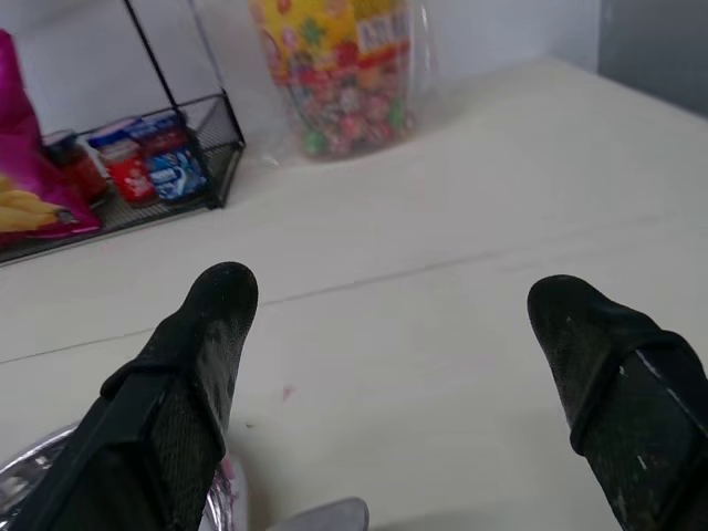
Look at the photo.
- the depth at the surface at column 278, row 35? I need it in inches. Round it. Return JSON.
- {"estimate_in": 15}
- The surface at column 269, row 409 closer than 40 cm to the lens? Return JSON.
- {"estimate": true}
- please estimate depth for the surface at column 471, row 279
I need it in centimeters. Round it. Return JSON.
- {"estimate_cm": 26}
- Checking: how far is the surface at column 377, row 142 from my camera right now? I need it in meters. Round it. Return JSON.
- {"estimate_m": 0.44}
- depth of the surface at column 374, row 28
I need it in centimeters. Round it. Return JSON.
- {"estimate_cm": 39}
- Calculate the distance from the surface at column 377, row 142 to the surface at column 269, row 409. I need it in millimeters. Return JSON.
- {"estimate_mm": 310}
